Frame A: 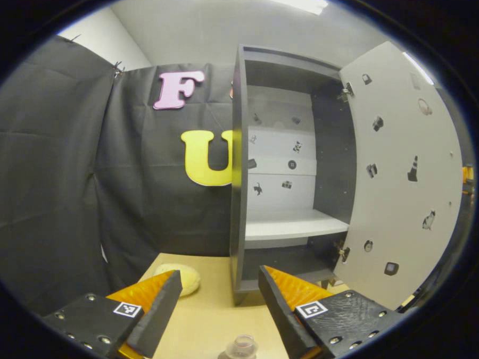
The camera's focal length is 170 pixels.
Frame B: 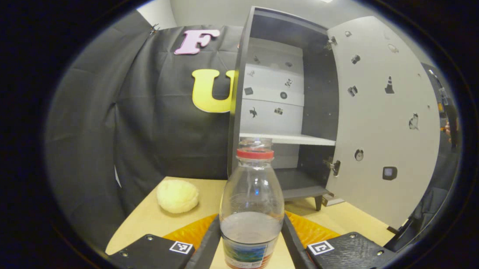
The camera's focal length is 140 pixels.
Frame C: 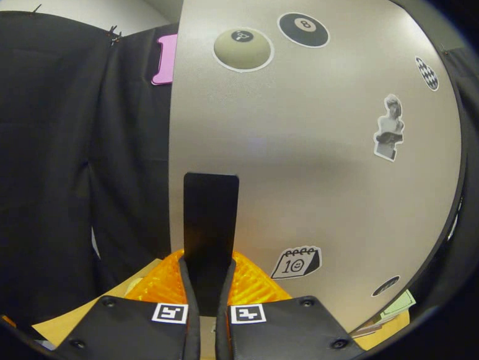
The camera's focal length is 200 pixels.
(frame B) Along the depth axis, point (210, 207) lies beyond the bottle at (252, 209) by 40.1 cm.
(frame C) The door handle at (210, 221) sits 10.7 cm from the camera.
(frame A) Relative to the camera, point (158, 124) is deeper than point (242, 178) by 40.7 cm.
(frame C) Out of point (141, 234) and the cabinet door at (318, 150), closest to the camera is the cabinet door at (318, 150).
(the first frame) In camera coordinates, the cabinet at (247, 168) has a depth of 38.0 cm.
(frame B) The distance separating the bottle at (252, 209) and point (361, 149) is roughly 39.3 cm.
